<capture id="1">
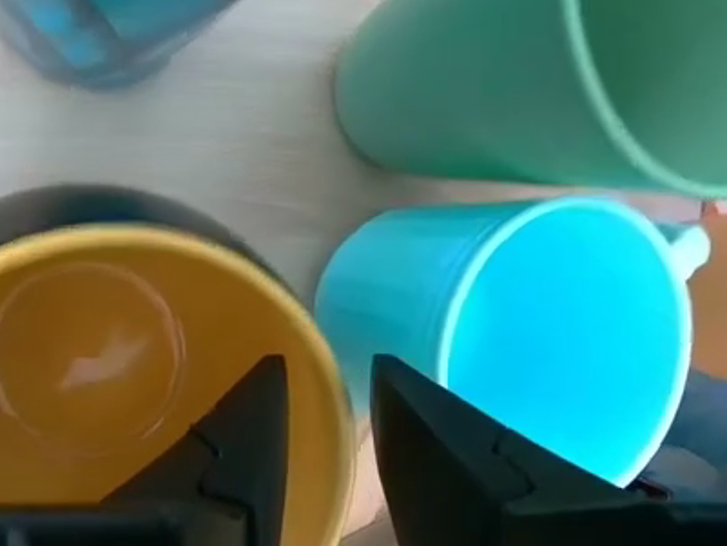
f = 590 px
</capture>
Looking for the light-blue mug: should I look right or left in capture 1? Right
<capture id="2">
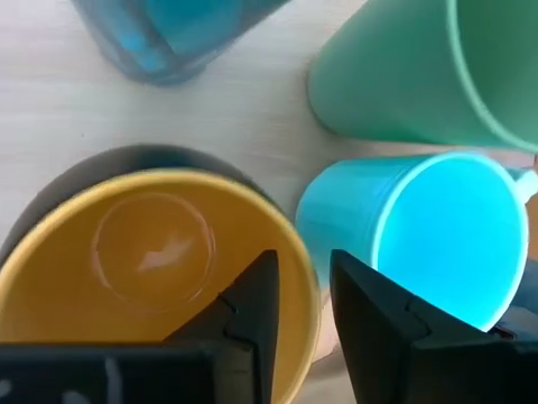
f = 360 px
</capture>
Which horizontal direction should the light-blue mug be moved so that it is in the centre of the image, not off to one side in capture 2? Left
